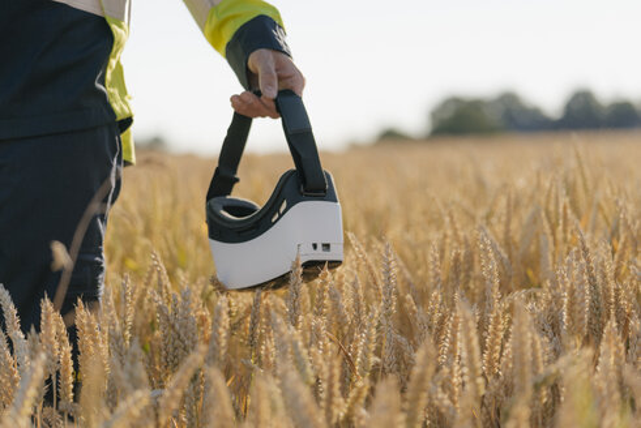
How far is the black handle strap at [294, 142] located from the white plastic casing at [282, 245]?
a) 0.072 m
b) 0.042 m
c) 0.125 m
c)
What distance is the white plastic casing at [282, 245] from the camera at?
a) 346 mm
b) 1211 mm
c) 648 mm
b)
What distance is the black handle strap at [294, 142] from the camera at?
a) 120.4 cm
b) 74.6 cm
a)
